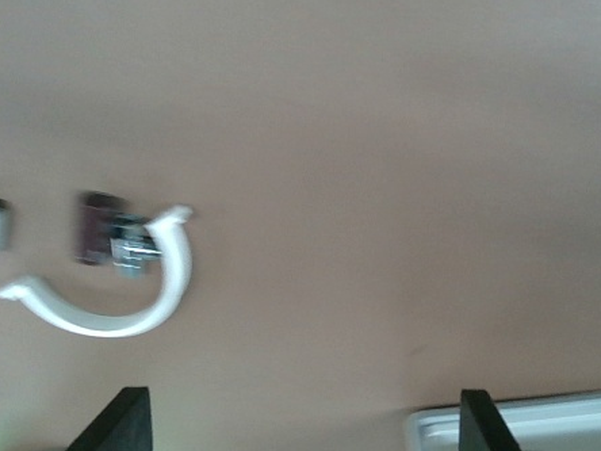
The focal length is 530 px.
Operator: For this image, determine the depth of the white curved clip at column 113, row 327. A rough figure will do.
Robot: 52 cm
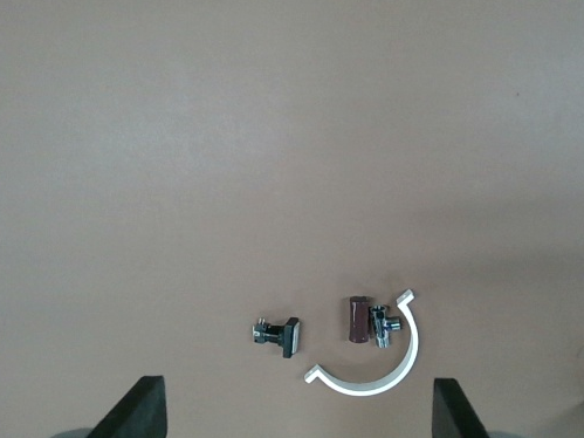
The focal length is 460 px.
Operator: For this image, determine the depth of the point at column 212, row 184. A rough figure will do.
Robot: 65 cm
